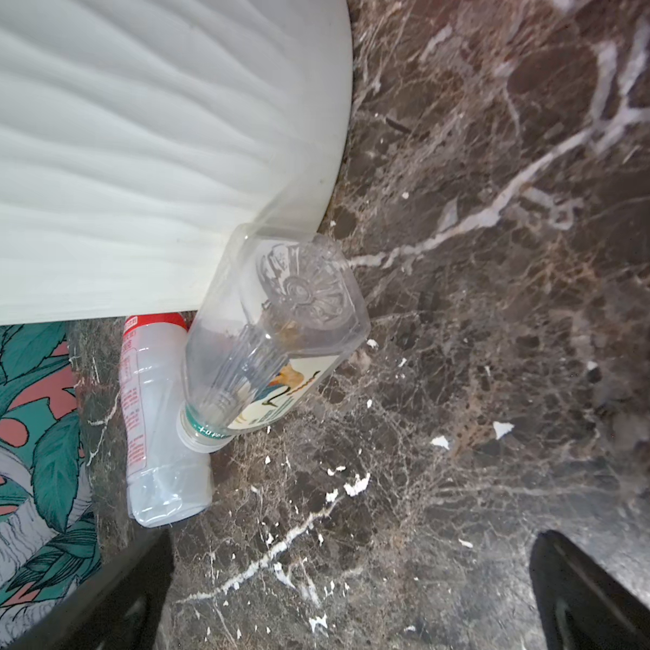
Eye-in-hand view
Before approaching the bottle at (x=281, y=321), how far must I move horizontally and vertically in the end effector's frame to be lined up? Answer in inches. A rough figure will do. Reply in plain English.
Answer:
The sideways and vertical offset from the gripper's axis to the bottle at (x=281, y=321) is 1in to the left and 1in up.
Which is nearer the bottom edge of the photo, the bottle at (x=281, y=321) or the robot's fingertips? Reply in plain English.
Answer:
The robot's fingertips are closer to the bottom edge than the bottle at (x=281, y=321).
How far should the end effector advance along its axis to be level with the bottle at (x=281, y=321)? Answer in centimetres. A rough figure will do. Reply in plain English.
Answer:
The forward distance from the fingertips along the tool axis to the bottle at (x=281, y=321) is 7cm.
